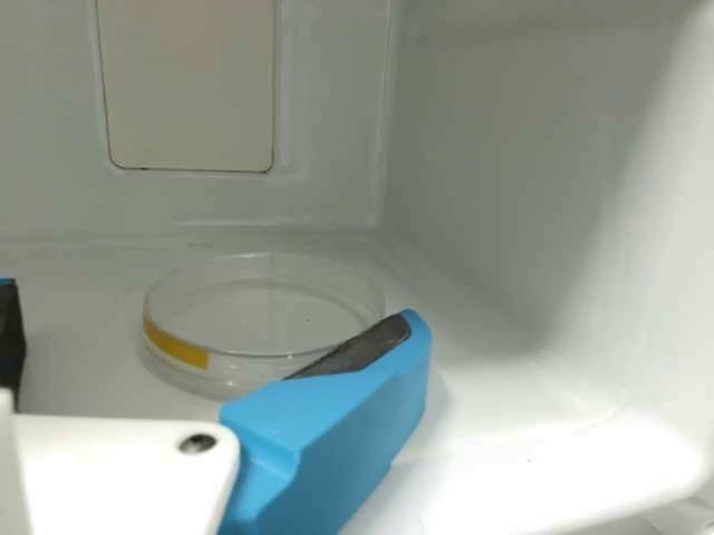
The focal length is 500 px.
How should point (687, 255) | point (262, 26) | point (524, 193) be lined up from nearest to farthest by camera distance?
point (687, 255), point (524, 193), point (262, 26)

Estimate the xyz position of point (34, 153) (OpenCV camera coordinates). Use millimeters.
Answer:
(-190, -67, 298)

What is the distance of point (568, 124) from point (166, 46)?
22.8cm

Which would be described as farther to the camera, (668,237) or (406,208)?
(406,208)

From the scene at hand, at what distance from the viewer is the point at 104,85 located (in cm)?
29.5

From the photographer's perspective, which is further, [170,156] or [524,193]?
[170,156]

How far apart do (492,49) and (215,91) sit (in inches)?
6.53

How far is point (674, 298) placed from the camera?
0.503ft

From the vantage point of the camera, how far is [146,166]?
1.038 feet

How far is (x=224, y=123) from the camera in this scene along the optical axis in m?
0.316

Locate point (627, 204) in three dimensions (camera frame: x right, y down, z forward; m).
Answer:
(0.090, -0.021, 0.169)

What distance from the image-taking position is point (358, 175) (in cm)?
34.7

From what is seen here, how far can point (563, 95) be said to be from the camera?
0.640 ft

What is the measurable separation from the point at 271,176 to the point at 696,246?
0.251 metres

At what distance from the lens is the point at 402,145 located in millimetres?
328

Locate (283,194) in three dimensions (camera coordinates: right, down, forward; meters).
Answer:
(-0.049, -0.049, 0.342)

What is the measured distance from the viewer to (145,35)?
289 millimetres

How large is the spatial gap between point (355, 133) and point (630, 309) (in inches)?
8.53

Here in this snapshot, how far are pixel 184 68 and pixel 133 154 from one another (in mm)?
61

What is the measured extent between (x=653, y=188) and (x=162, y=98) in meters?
0.266

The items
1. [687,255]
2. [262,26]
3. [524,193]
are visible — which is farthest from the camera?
[262,26]

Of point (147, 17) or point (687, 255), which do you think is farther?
point (147, 17)

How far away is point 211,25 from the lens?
29.4cm
